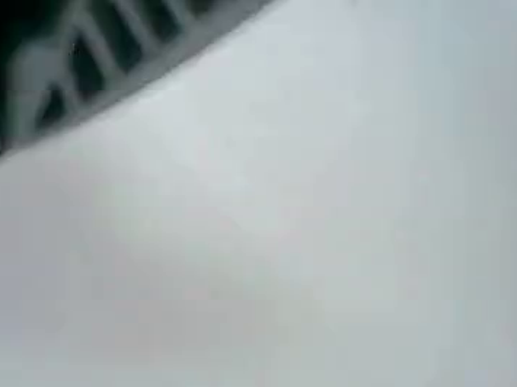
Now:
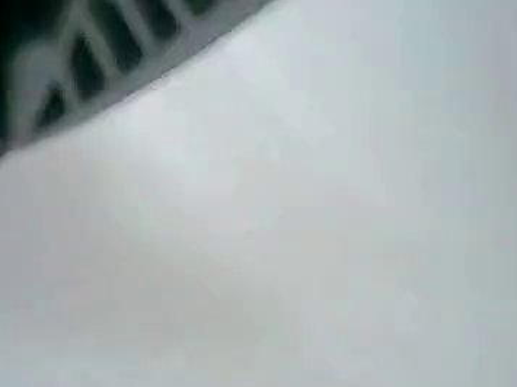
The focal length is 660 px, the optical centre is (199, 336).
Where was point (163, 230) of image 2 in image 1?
[229, 205]
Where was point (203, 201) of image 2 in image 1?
[273, 178]
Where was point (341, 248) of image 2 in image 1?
[407, 234]
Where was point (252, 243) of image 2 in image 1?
[318, 224]
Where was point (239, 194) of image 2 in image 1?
[311, 172]
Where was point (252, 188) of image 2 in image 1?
[325, 167]
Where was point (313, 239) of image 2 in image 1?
[381, 224]
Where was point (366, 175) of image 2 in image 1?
[442, 161]
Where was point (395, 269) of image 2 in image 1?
[459, 260]
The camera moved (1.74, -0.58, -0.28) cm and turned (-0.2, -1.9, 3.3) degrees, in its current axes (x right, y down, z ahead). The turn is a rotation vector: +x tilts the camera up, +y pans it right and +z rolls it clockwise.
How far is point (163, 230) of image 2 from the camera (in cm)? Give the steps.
Match in image 1: (229, 205)
Lens distortion: small
With the camera's turn undone = (229, 205) rotated by (0.2, 1.9, -3.3) degrees = (243, 200)
Parallax in x = 243 − 163 = 80 px
Pixels from centre = 243 − 199 = 44 px
Depth = (focal length × move right − pixels from centre × move ahead) ÷ parallax = (660 × 1.74 − 44 × (-0.28)) ÷ 80 = (1148.4 − (-12.32)) ÷ 80 = 1160.72 ÷ 80 = 14.5 cm
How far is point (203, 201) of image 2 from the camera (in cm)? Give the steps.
Match in image 1: (273, 178)
Lens distortion: small
With the camera's turn undone = (273, 178) rotated by (0.2, 1.9, -3.3) degrees = (286, 170)
Parallax in x = 286 − 203 = 83 px
Pixels from centre = 286 − 199 = 87 px
Depth = (focal length × move right − pixels from centre × move ahead) ÷ parallax = (660 × 1.74 − 87 × (-0.28)) ÷ 83 = (1148.4 − (-24.36)) ÷ 83 = 1172.76 ÷ 83 = 14.1 cm
